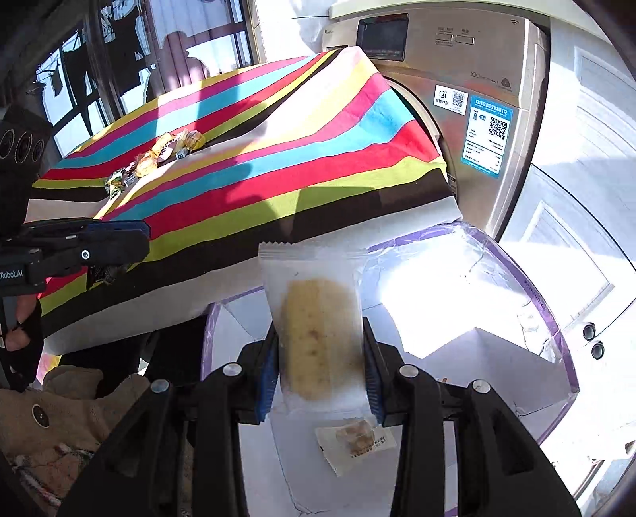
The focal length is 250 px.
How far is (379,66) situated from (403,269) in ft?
1.27

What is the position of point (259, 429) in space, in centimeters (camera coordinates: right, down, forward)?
(-6.4, 17.6, 21.3)

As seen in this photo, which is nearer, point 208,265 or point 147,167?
point 208,265

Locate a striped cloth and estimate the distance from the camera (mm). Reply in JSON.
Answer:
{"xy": [254, 158], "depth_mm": 351}

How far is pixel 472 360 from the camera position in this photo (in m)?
0.25

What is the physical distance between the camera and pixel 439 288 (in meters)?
0.32

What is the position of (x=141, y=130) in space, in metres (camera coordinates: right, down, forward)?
(-0.498, -0.374, 0.474)

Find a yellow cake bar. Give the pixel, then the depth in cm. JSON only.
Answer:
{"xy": [313, 326], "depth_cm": 9.8}

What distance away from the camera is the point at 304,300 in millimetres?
102

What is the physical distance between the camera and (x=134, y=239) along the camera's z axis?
106 mm

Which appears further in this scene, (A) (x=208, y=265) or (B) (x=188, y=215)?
(B) (x=188, y=215)

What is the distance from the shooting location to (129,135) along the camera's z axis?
46.6cm

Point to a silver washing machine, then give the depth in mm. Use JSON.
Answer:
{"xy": [476, 100], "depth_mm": 224}

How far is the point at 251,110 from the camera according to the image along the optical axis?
479 mm

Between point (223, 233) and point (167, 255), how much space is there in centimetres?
6.9

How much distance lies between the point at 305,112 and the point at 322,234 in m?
0.32

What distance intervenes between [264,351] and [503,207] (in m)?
0.41

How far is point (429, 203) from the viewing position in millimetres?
230

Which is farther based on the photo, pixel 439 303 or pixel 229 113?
pixel 229 113

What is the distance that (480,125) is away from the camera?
0.793 feet
